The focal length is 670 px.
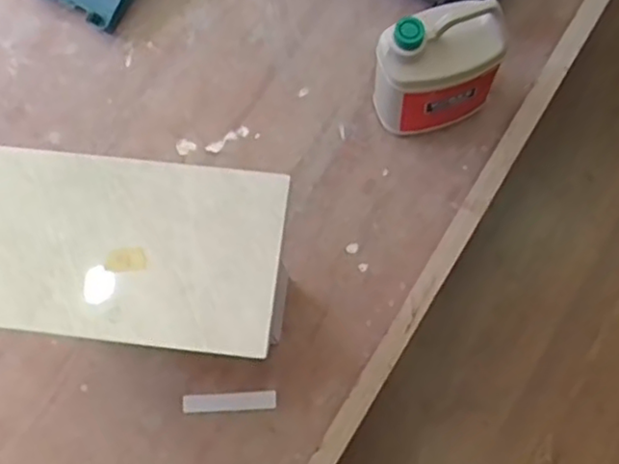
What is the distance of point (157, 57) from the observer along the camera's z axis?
3.754 ft

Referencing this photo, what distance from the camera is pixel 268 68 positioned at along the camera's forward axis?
1136 mm

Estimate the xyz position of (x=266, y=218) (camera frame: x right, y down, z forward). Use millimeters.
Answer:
(-46, -15, 710)

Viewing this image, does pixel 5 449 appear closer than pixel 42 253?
No

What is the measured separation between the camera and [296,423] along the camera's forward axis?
976mm

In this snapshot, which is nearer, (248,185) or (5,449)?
(248,185)

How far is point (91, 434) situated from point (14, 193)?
0.419m

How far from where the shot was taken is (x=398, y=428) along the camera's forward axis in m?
1.293

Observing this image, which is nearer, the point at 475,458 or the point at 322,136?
the point at 322,136

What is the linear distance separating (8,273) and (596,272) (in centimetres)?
106.3

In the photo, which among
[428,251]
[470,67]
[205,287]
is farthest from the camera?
[428,251]

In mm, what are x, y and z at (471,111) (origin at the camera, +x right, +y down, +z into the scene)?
(249, -186, 1033)

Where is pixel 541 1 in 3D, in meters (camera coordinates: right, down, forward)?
(0.386, -0.384, 1.120)

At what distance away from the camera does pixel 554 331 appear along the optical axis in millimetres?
1305

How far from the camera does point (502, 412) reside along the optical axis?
4.160 ft

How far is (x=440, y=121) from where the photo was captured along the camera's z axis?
1015 millimetres

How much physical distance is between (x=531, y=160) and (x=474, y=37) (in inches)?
22.11

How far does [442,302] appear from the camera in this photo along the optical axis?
52.45 inches

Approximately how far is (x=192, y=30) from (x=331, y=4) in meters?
0.244

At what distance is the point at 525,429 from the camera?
1.263 metres

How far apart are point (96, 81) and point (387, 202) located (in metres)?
0.527

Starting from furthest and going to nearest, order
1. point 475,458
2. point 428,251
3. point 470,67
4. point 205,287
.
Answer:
point 475,458 > point 428,251 > point 470,67 > point 205,287

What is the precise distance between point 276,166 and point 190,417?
40.5 centimetres
